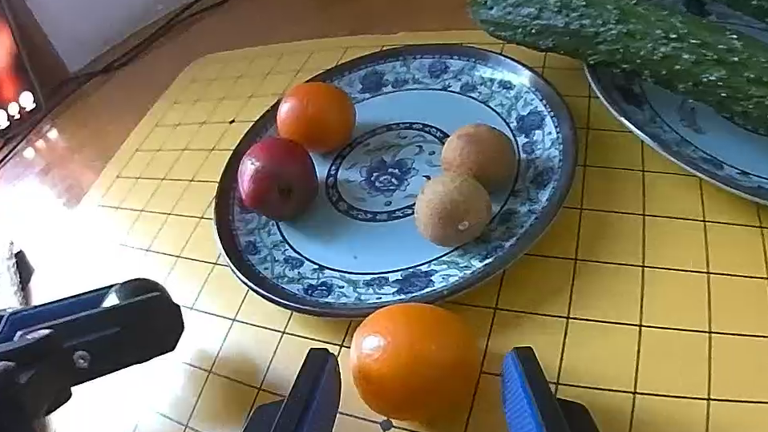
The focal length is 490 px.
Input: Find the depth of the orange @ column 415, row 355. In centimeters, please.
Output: Around 12.2 centimeters.
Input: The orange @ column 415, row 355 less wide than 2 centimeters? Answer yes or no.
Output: No.
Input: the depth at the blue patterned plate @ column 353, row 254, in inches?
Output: Around 7.1 inches.
